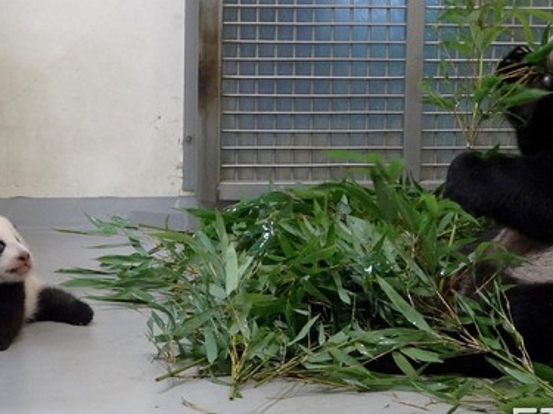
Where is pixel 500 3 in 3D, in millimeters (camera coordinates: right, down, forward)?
(730, -663, 4519)

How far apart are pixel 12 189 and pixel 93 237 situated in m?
0.50

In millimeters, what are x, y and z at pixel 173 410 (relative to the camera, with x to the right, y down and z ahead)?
(-266, 525, 3628)

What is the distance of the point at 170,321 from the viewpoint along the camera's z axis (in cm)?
414

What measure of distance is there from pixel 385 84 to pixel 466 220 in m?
1.56

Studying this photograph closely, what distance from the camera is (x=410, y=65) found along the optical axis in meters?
5.82

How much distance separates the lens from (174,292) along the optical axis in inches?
183

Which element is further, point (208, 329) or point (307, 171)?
point (307, 171)

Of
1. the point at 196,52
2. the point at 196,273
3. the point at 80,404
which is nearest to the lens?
the point at 80,404

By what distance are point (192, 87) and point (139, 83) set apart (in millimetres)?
229

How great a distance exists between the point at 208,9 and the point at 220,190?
76 cm

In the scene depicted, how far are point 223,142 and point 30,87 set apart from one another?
852 mm

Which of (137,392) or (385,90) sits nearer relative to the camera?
(137,392)

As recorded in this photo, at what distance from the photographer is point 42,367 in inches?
158

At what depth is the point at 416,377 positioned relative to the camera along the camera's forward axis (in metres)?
3.78

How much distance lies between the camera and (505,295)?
3976 mm

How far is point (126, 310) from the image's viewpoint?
4684 mm

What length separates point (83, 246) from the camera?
220 inches

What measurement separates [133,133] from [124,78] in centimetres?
24

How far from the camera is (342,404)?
3690 millimetres

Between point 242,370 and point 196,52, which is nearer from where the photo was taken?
point 242,370

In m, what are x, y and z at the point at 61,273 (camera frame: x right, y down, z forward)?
(-0.78, 0.24, 5.09)

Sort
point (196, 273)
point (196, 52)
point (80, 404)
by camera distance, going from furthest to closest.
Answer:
1. point (196, 52)
2. point (196, 273)
3. point (80, 404)
